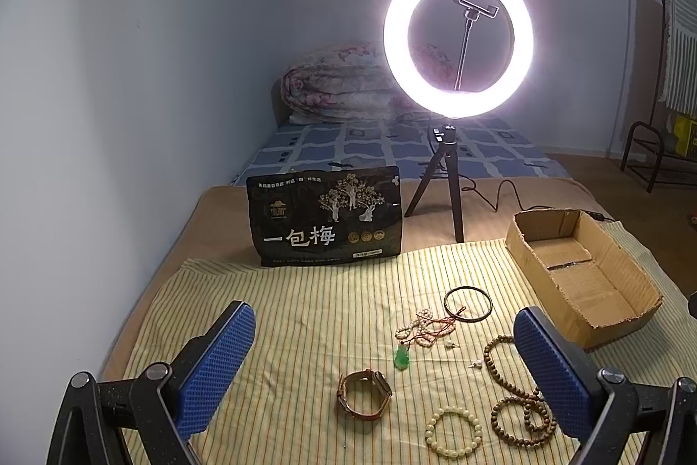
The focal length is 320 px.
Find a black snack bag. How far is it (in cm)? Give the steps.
Location: (324, 216)
Endpoints: (249, 222), (402, 211)
Size in the image = √((402 - 249)² + (222 - 211)²) = 153 px
Actual size ≈ 23.3 cm
Distance = focal length · actual size / size in the image = 320 · 23.3 / 153 = 48.7 cm
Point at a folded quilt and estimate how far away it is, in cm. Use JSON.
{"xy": [339, 84], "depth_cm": 116.2}
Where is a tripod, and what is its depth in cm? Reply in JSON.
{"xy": [450, 135], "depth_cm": 50.5}
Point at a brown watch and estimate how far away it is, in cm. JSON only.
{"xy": [365, 394], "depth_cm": 30.6}
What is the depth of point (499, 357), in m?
0.337
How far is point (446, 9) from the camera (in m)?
1.383
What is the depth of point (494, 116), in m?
1.387
